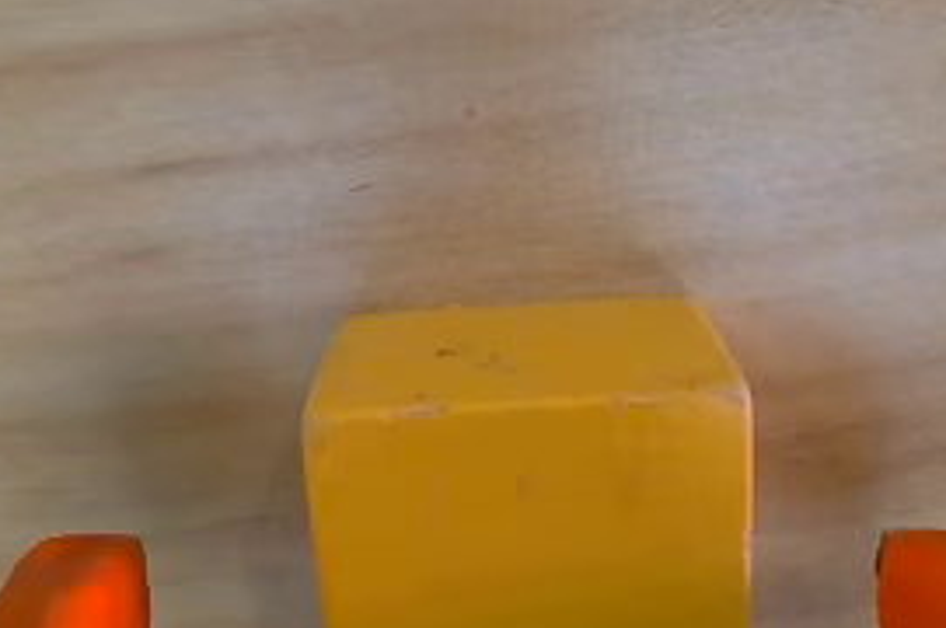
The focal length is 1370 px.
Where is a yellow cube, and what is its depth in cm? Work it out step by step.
Pixel: (525, 472)
Opposite edges: (315, 542), (747, 527)
Size in the image = √((747 − 315)² + (542 − 527)²) = 432 px
Physical size ≈ 3.9 cm
Depth = focal length × physical size ÷ size in the image = 1370 × 3.9 ÷ 432 = 12.4 cm
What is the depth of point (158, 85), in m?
0.148
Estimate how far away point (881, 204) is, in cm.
15.2
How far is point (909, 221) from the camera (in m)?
0.153
